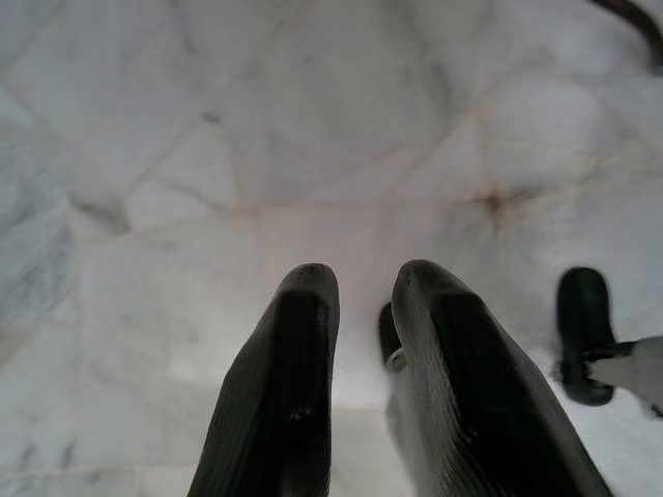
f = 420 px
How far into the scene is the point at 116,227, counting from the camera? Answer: Approximately 70.7 centimeters
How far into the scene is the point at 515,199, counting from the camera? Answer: Approximately 63.3 centimeters
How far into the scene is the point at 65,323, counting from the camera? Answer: Approximately 70.8 centimeters
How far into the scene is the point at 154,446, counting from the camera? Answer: Approximately 68.8 centimeters
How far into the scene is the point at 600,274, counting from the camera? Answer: Approximately 61.5 centimeters
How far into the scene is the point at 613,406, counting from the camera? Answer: Approximately 60.4 centimeters
